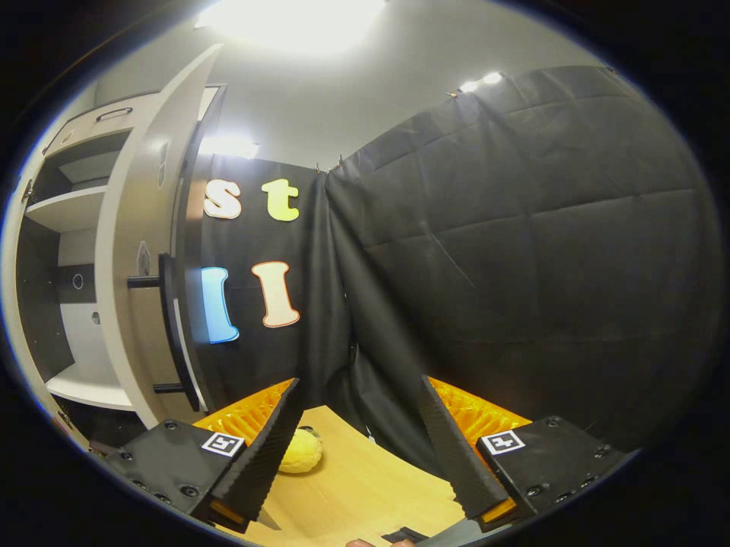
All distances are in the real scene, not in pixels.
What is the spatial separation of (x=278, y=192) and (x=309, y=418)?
3.972 feet

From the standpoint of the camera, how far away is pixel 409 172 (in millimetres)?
863

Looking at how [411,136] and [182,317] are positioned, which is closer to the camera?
[182,317]

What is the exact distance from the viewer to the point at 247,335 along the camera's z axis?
83.9 cm

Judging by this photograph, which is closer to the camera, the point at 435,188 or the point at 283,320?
the point at 435,188

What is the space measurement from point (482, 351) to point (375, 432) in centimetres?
77.4

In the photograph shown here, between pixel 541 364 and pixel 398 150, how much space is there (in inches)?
40.41

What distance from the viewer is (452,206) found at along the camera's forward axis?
0.725 m

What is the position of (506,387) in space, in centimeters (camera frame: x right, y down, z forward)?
(42.5, 38.2, 55.9)

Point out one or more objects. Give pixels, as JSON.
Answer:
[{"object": "table", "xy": [359, 486]}, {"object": "black bar handle", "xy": [172, 334]}]

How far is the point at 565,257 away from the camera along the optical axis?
0.456m

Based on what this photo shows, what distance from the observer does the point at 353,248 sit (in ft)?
3.734

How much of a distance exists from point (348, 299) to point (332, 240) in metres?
0.367

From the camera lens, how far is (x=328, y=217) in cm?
129.7

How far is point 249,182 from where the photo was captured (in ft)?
3.348

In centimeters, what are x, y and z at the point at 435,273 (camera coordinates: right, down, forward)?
(23.4, -0.2, 77.8)

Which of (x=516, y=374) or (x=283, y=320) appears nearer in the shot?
(x=516, y=374)

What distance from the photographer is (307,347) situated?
3.379ft
